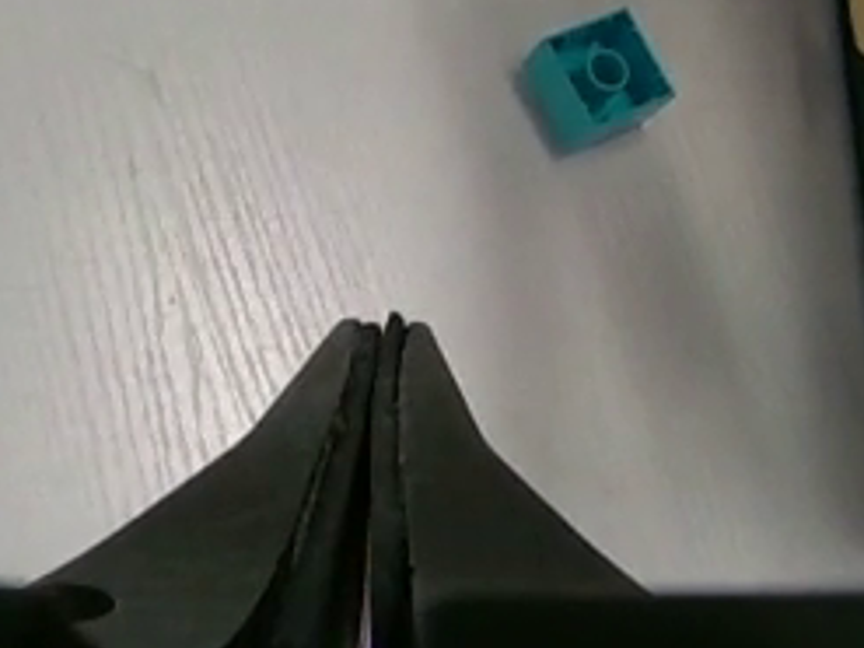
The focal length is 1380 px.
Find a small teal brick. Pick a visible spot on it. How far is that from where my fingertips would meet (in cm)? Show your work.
Where the fingertips would meet: at (380, 355), depth ≈ 14.9 cm
Small teal brick: at (596, 78), depth ≈ 40.6 cm
Forward = object depth − fingertip depth = 40.6 − 14.9 = 25.7 cm
Right of the fingertips ≈ 5.3 cm
Down from the fingertips ≈ -5.3 cm
Straight-line distance = √(forward² + right² + down²) = √(25.7² + 5.3² + (-5.3)²) = 26.8 cm
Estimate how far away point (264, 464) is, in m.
0.103
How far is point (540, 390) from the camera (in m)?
0.392
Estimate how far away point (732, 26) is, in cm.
45.2
